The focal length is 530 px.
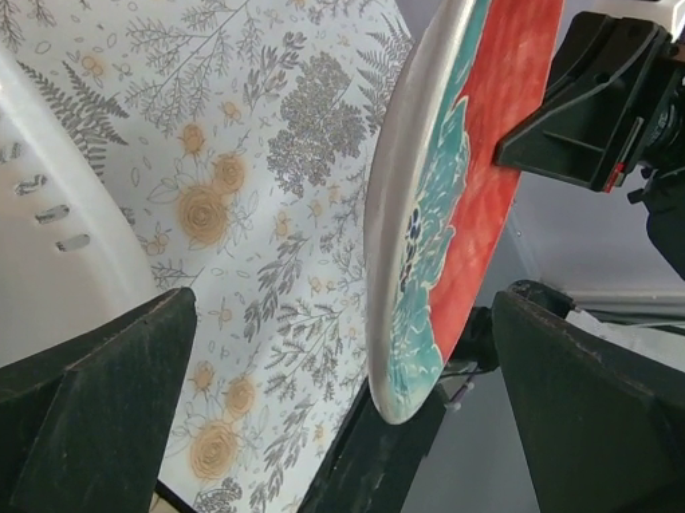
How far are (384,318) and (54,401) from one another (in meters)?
0.093

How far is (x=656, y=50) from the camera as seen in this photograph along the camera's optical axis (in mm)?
294

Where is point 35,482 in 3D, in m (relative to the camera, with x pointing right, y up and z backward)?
(-0.043, -0.032, -0.074)

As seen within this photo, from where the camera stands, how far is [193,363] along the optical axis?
376mm

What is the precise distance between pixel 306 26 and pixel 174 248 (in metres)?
0.248

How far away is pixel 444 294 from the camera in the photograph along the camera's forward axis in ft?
0.892

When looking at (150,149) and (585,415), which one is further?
(150,149)

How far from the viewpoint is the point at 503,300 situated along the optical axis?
0.138 meters

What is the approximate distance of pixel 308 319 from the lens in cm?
46.5

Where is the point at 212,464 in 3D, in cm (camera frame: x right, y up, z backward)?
(-9.4, -15.0, -38.5)

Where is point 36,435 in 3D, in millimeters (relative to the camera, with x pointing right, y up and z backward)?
(-43, -25, -74)

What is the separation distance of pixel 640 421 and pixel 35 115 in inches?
7.14

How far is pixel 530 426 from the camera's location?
118 mm

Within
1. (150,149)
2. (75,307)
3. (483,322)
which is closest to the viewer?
(75,307)

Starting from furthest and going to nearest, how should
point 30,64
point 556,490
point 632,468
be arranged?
point 30,64
point 556,490
point 632,468

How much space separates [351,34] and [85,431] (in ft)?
1.676

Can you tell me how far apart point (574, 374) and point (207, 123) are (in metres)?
0.352

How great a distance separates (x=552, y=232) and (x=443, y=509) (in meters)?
0.435

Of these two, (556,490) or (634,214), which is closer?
(556,490)

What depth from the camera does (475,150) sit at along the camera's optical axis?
0.855 feet

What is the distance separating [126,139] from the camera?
34.5cm

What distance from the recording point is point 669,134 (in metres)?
0.348

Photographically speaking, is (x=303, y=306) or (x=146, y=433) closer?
(x=146, y=433)
